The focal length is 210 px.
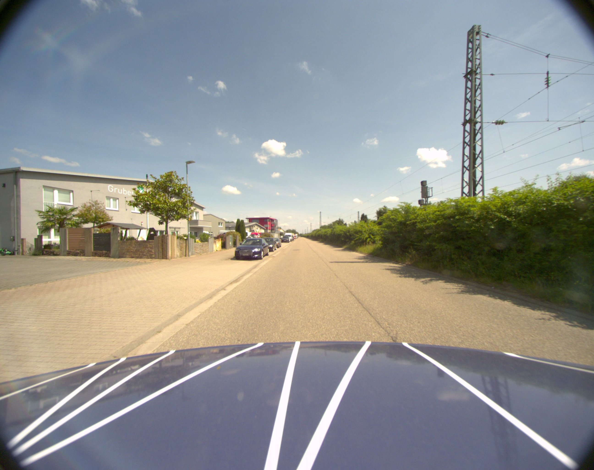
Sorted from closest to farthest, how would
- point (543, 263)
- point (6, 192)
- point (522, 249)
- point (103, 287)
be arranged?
point (543, 263)
point (522, 249)
point (103, 287)
point (6, 192)

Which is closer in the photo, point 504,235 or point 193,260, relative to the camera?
point 504,235

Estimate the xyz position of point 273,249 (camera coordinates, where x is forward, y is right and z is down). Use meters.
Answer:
(21.14, -2.45, 1.23)

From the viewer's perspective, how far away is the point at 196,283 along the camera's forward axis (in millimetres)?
7460

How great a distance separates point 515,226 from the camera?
18.2 feet

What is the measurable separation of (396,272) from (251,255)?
27.7ft

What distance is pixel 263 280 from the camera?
796 centimetres

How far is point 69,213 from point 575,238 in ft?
79.1

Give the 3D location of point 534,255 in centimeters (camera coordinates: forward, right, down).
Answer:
(498, 564, 44)

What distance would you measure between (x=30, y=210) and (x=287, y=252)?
19.6 meters

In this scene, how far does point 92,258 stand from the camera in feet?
44.4

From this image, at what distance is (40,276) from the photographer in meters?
8.10

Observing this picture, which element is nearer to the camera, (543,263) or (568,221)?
(568,221)

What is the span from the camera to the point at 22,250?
1467cm

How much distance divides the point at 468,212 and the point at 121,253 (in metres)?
17.9

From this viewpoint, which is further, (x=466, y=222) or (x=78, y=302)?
(x=466, y=222)

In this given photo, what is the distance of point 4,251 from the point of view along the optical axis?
47.9ft

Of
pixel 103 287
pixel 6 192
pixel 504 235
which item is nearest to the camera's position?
pixel 504 235

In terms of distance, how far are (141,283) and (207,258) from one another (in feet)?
24.8

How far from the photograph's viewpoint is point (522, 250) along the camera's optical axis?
5.77 m

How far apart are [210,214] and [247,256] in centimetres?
4885

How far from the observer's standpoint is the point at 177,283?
7.36 meters

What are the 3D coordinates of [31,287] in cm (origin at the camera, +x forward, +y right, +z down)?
(633, -808, 152)
